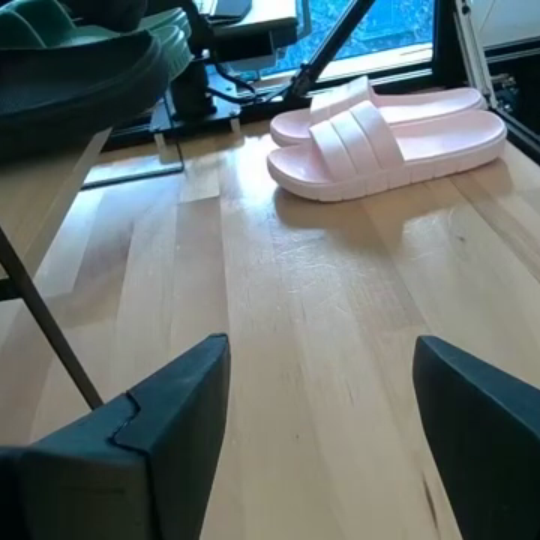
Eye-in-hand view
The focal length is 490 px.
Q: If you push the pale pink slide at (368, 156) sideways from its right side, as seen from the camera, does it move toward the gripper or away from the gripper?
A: toward the gripper
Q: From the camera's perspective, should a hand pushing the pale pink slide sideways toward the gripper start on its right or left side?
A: right
